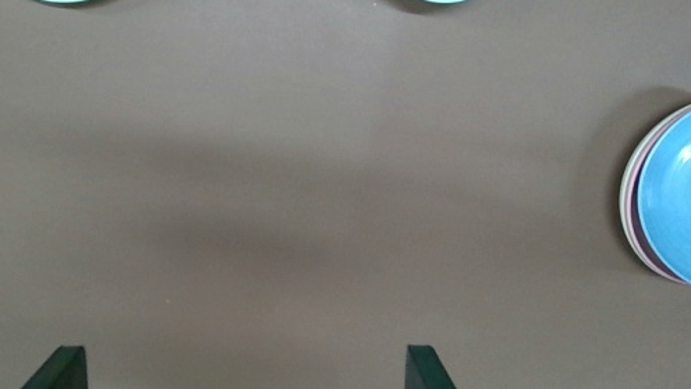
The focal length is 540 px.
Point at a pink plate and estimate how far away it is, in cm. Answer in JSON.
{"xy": [631, 220], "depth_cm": 53.9}
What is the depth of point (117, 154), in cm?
53.9
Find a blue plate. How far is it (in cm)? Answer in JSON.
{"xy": [687, 198], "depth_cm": 54.9}
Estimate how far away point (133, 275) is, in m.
0.563
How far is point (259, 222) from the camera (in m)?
0.555
